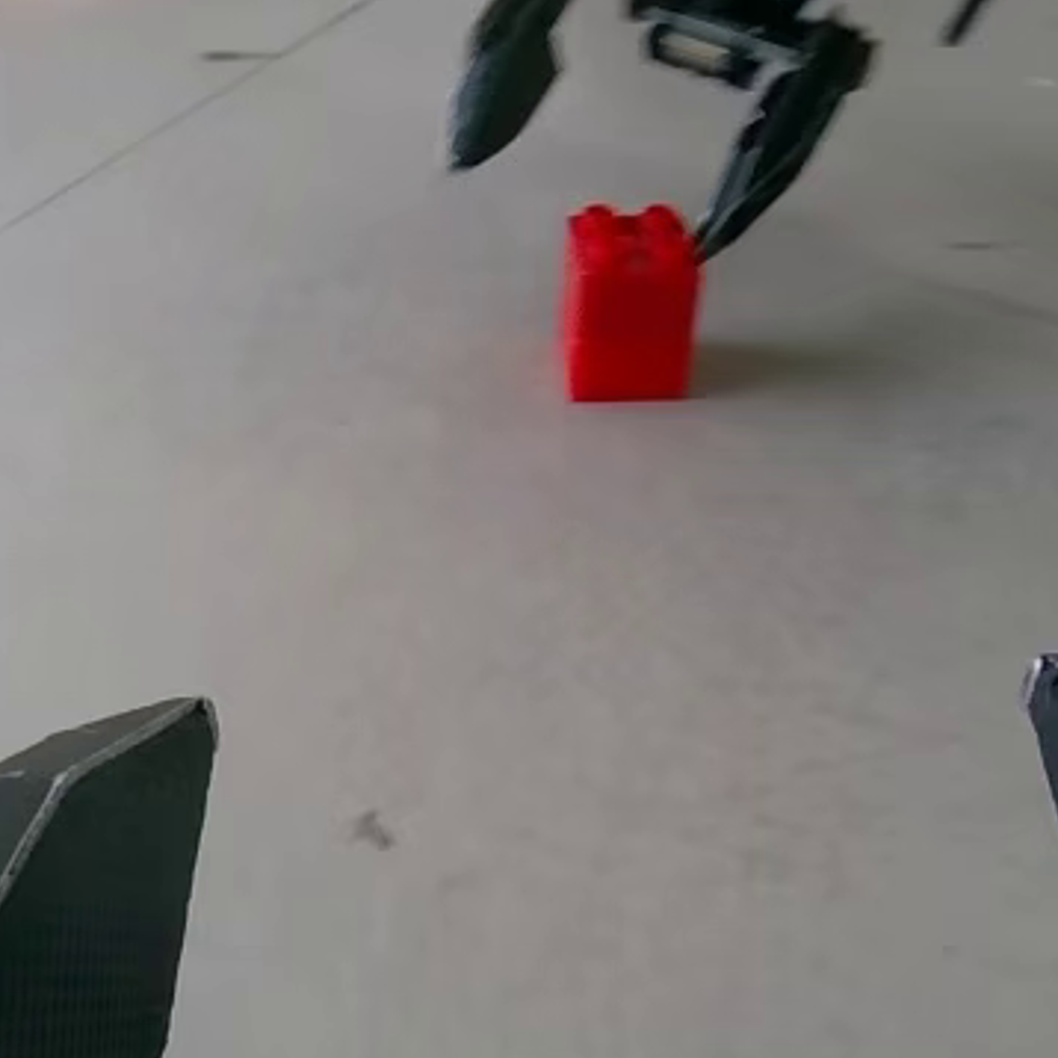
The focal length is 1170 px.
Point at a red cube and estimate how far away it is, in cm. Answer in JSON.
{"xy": [630, 285], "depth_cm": 28.3}
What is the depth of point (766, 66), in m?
0.312
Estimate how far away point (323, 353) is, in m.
0.322
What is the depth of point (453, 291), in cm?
34.3
